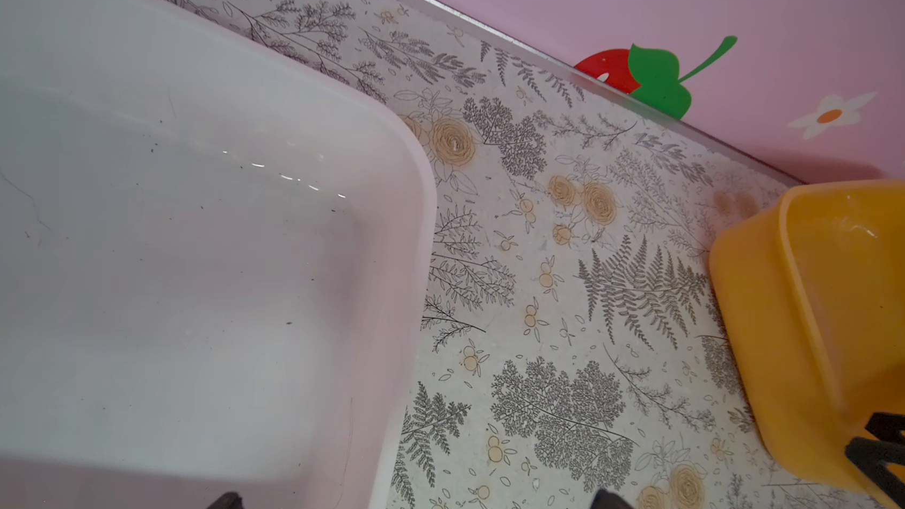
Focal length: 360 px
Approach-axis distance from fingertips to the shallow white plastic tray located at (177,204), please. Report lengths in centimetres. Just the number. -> 15.1
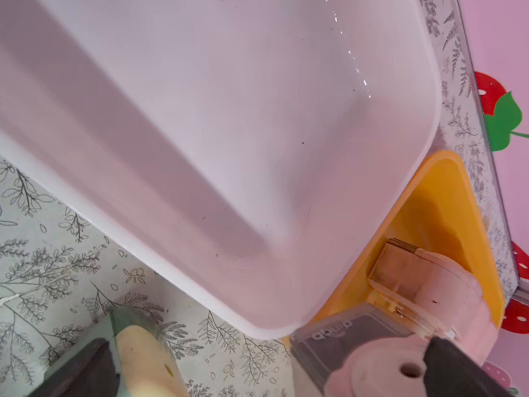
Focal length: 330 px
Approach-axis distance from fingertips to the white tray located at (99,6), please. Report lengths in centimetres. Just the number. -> 15.4
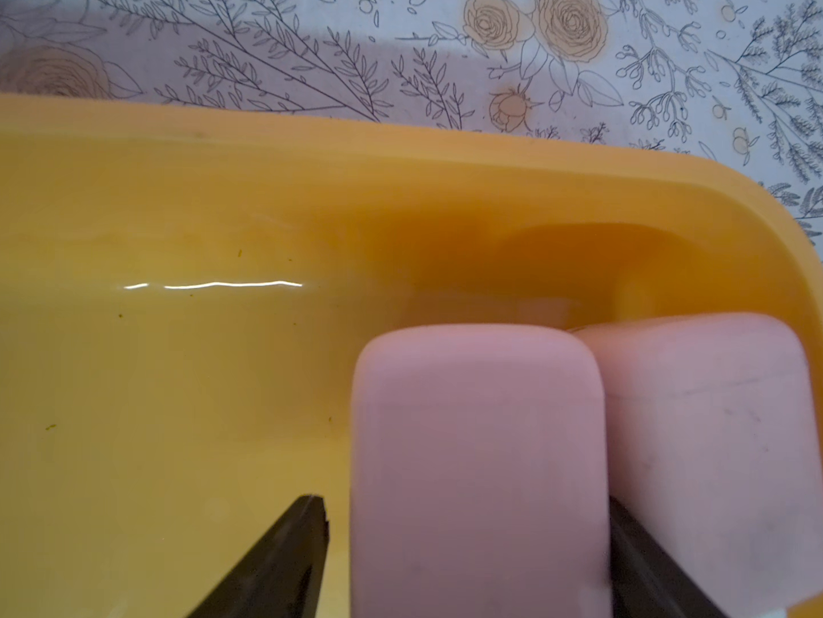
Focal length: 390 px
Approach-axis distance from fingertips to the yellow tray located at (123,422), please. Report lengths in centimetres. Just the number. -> 3.6
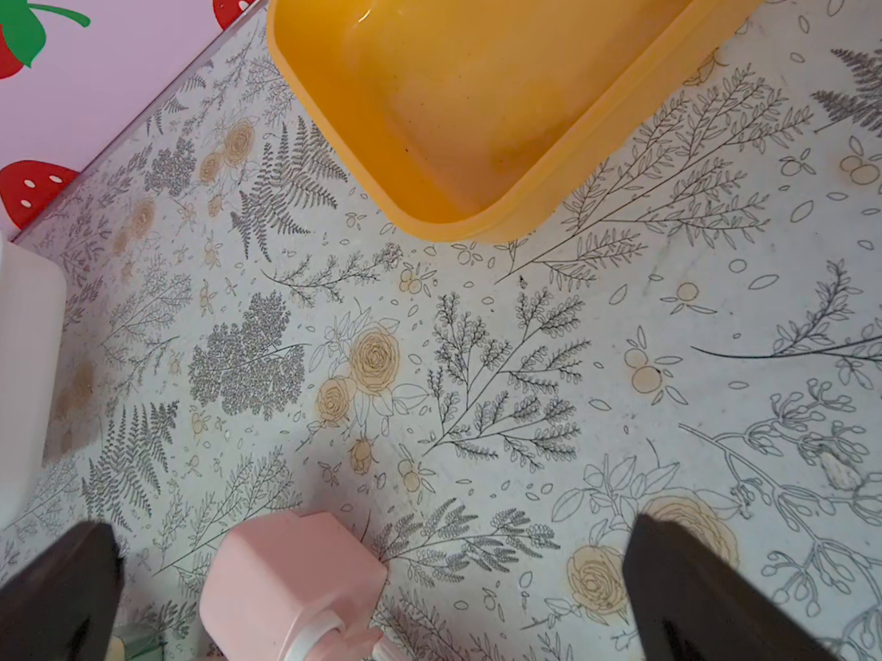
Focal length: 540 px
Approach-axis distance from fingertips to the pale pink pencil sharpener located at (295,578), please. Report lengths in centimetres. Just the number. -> 10.7
